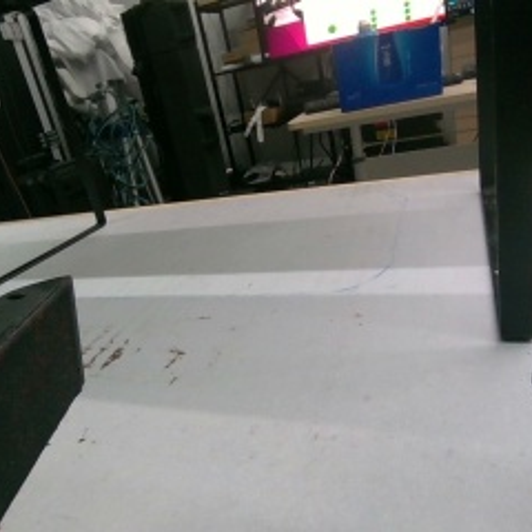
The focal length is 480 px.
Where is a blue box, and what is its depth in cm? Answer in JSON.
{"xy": [386, 63], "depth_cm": 114.1}
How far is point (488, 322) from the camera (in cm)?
19.3
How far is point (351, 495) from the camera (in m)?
0.133
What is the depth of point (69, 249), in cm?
43.2
